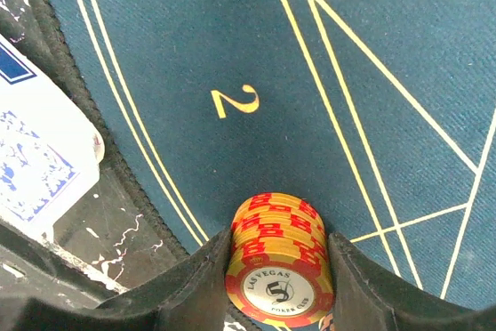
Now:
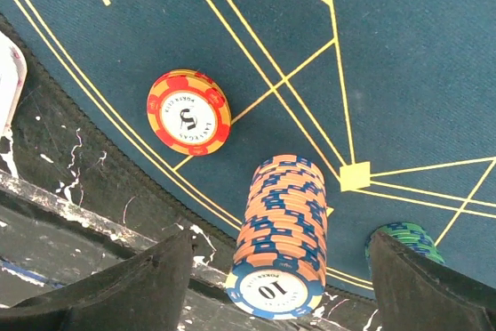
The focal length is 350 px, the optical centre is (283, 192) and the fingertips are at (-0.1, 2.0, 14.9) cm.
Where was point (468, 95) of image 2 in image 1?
out of view
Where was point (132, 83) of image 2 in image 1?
[222, 193]
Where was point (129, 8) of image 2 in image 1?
[246, 126]
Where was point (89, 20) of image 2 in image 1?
[194, 126]
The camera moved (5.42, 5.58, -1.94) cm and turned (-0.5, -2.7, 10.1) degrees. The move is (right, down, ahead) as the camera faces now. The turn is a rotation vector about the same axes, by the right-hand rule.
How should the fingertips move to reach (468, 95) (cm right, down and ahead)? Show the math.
In image 1: out of view, so can't triangulate
Depth ≈ 15.7 cm
Right of the camera = (x - centre x) × depth / focal length = (468 - 283) × 15.7 / 350 = 8.3 cm
Down from the camera = (y - centre y) × depth / focal length = (95 - 192) × 15.7 / 350 = -4.4 cm
From the fingertips = (right, down, depth) - fingertips = (8.3, -4.4, 15.7) - (-0.1, 2.0, 14.9) = (8.4, -6.4, 0.8) cm
Between the fingers? no
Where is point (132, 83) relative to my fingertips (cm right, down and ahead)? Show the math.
In image 1: (222, 193)
Lens distortion: small
Without the rotation = (222, 193) rotated by (0.5, 2.7, -10.1) degrees = (240, 199)
Parallax in y = 199 - 83 = 116 px
Pixels from centre = 199 - 192 = 7 px
Depth = (focal length × move down - pixels from centre × move ahead) / parallax = (350 × 5.58 - 7 × (-1.94)) / 116 = (1953 - (-13.58)) / 116 = 1966.58 / 116 = 17.0 cm
Right of the camera = (x - centre x) × depth / focal length = (132 - 283) × 17.0 / 350 = -7.3 cm
Down from the camera = (y - centre y) × depth / focal length = (83 - 192) × 17.0 / 350 = -5.3 cm
From the fingertips = (right, down, depth) - fingertips = (-7.3, -5.3, 17.0) - (-0.1, 2.0, 14.9) = (-7.2, -7.3, 2.1) cm
Between the fingers? no
